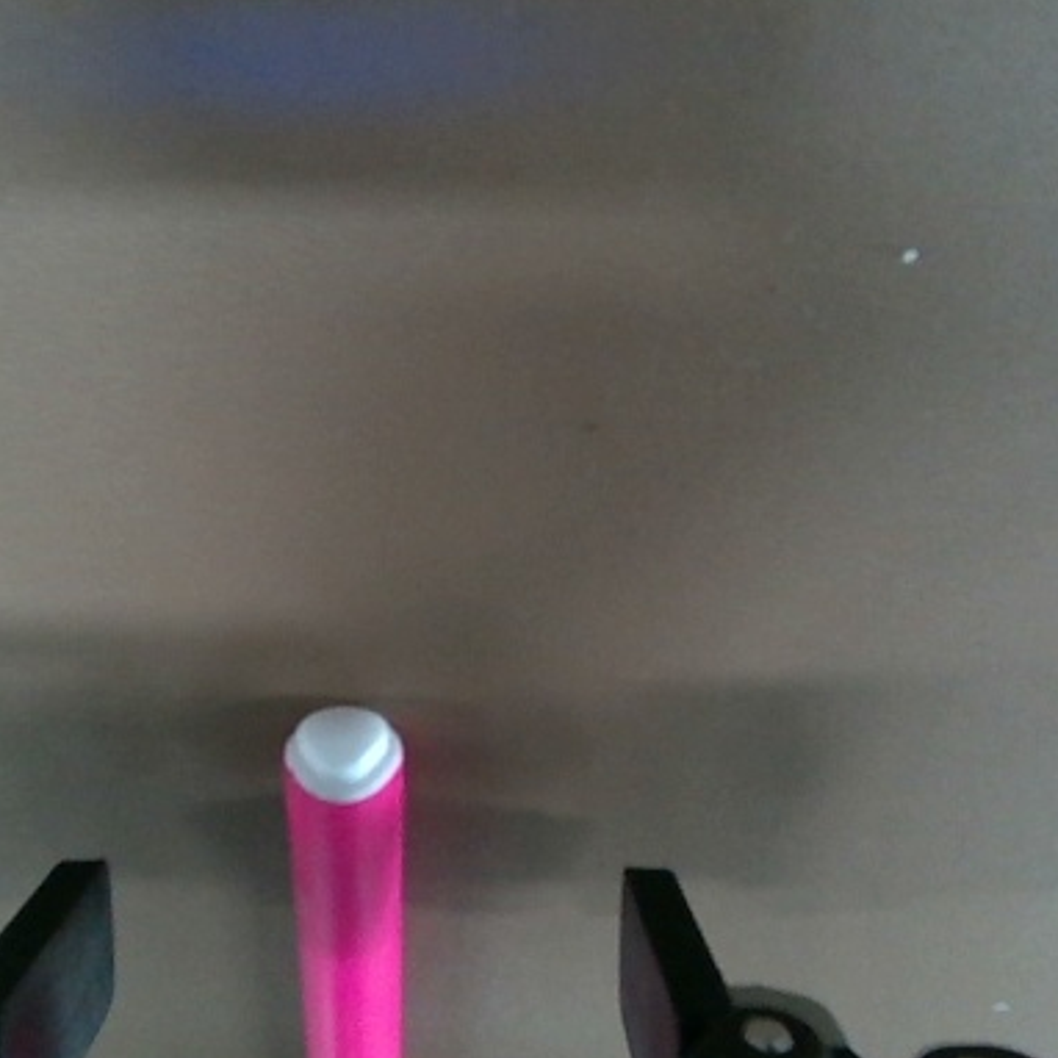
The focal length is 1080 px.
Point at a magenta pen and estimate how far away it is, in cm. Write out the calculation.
Pixel: (347, 959)
Edges: (297, 941), (402, 941)
Apparent size = 402 - 297 = 105 px
Actual size: about 1.5 cm
Depth = focal length * actual size / apparent size = 1080 * 1.5 / 105 = 15.4 cm
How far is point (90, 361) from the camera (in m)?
0.12
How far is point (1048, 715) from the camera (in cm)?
14.7
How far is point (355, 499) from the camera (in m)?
0.13
